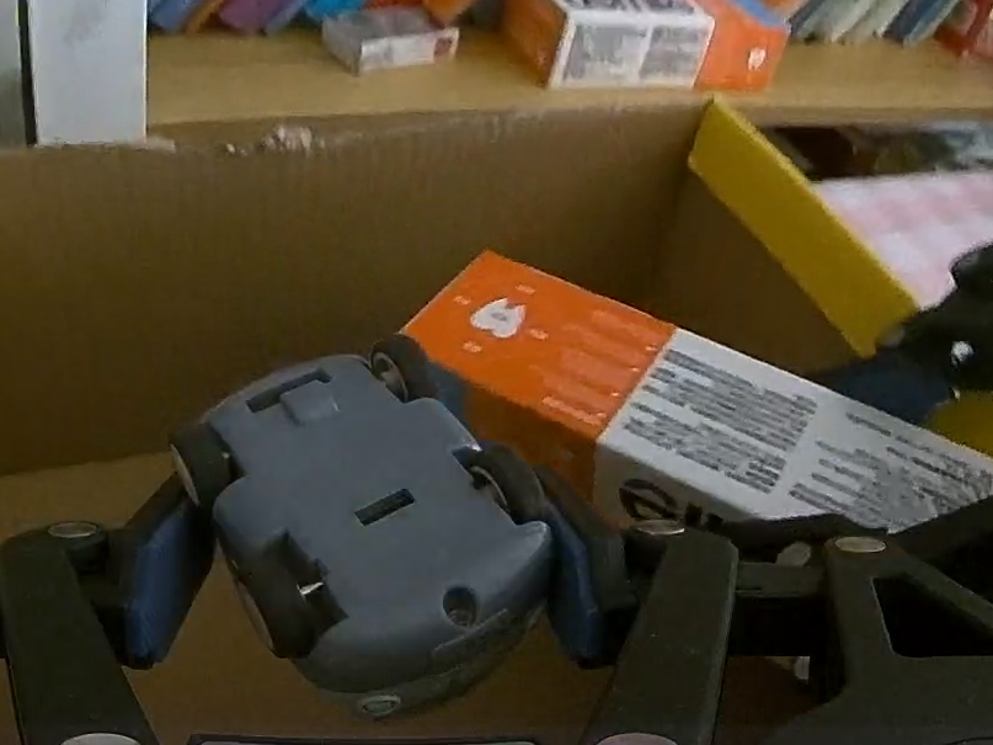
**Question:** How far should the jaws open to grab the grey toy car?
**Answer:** 4.1 cm

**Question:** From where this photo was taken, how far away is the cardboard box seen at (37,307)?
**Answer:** 22.0 cm

